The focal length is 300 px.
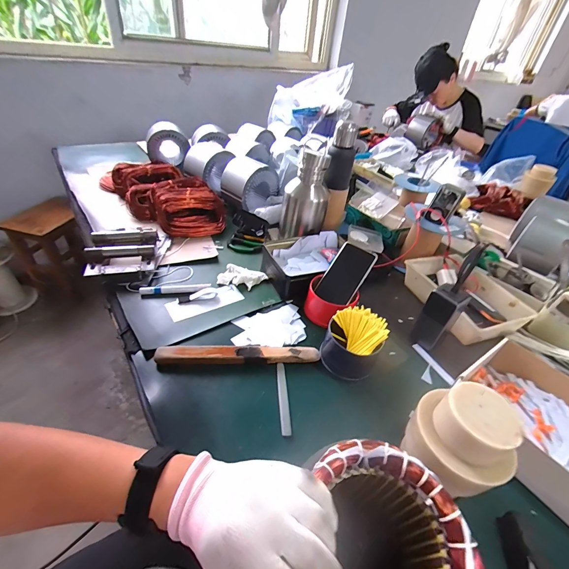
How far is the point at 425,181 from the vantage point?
986 mm

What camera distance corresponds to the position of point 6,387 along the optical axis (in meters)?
1.273

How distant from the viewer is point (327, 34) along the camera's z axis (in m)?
2.135

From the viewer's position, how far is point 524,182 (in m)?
1.346

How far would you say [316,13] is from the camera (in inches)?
79.37

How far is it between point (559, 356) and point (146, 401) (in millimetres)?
796

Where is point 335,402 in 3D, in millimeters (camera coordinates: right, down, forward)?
(83, 193, 496)

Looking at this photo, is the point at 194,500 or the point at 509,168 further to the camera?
the point at 509,168

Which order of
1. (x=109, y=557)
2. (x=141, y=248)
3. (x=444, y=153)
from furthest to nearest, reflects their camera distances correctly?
(x=444, y=153) > (x=141, y=248) > (x=109, y=557)

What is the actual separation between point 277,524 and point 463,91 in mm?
2192

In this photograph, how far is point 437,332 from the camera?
57.9cm

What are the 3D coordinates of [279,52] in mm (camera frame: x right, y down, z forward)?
(-31, -1513, 1984)

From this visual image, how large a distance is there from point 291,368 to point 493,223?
3.775 feet

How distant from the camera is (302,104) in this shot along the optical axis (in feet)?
4.784

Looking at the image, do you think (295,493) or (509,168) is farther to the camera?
(509,168)

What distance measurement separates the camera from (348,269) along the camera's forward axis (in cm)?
63.9

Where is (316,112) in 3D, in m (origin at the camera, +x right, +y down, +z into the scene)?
(0.147, -0.795, 1.404)

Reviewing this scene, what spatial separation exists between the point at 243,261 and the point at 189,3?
7.040 ft

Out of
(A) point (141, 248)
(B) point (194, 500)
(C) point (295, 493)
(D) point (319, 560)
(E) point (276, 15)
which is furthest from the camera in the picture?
(E) point (276, 15)

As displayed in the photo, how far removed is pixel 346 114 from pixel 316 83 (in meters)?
0.200

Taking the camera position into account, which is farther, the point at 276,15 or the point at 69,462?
the point at 276,15

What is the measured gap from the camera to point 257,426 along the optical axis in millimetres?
456

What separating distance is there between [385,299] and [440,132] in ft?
4.599
